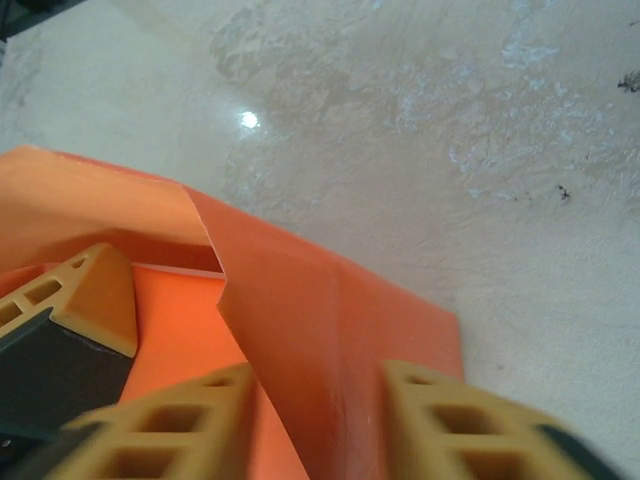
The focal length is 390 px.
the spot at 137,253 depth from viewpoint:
15 cm
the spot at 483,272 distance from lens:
24 cm
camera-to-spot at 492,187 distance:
24 cm
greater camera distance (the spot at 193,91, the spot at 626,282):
the spot at 193,91
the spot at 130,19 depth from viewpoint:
48 cm
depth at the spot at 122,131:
44 cm
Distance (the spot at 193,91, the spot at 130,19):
18 cm
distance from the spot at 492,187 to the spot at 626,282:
9 cm
